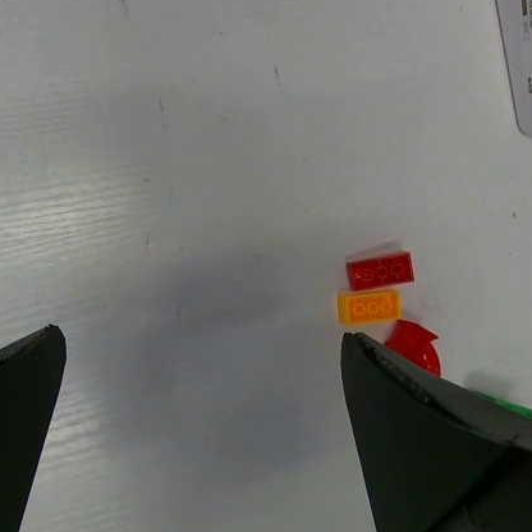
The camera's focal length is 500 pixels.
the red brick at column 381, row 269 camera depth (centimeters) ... 26.9
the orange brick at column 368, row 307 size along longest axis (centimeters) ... 3.6
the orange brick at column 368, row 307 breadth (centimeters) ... 1.7
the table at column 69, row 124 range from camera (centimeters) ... 24.6
